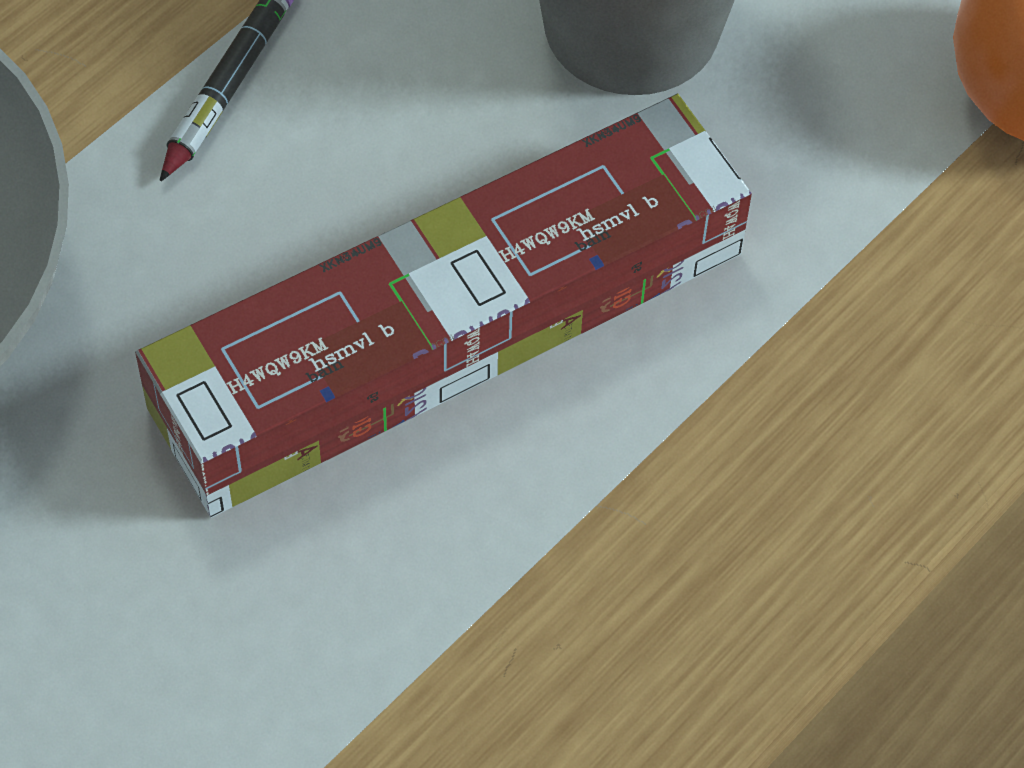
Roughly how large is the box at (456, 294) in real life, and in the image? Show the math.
True span ≈ 20.5 cm
Edge pixels: (164, 438), (727, 161)
Span in the image = √((727 - 164)² + (438 - 161)²) = 627 px
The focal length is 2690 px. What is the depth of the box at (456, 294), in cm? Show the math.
Depth = focal length × true span / span in the image = 2690 × 20.5 / 627 = 88.0 cm
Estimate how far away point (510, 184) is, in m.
0.881
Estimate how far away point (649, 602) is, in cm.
85.3
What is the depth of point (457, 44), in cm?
95.6
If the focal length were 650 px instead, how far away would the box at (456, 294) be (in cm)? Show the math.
Depth = focal length × true span / span in the image = 650 × 20.5 / 627 = 21.3 cm
